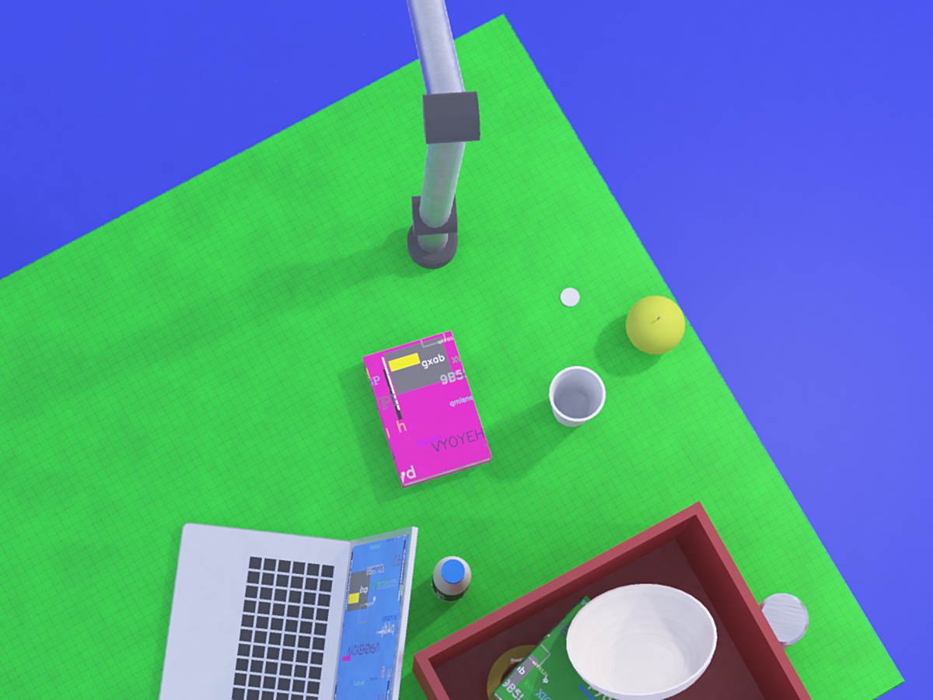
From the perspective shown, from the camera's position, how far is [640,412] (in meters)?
3.204

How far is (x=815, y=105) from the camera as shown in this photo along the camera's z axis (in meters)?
4.293

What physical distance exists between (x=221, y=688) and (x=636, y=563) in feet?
1.857

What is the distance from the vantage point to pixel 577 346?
126.82 inches

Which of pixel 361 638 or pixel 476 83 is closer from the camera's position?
pixel 361 638

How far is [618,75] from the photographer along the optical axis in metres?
4.293

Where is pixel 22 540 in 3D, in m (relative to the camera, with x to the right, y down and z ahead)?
(-0.582, 0.250, 3.140)

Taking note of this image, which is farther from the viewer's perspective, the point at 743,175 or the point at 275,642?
the point at 743,175

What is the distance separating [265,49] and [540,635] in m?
1.535

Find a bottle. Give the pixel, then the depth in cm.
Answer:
(451,579), 301.1 cm

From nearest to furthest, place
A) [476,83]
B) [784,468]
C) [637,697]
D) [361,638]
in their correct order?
[637,697] → [361,638] → [476,83] → [784,468]

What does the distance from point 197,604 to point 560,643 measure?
0.492m

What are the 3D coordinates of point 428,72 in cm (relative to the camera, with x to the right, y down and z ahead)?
(-4.0, -29.0, 251.1)

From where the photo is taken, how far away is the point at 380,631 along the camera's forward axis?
298.7cm

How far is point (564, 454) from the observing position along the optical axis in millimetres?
3189

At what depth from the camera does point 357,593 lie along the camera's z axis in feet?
10.116

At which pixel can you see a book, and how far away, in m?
[427,409], 3.164 m

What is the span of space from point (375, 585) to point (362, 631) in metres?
0.063

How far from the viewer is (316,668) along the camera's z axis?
3.103 m
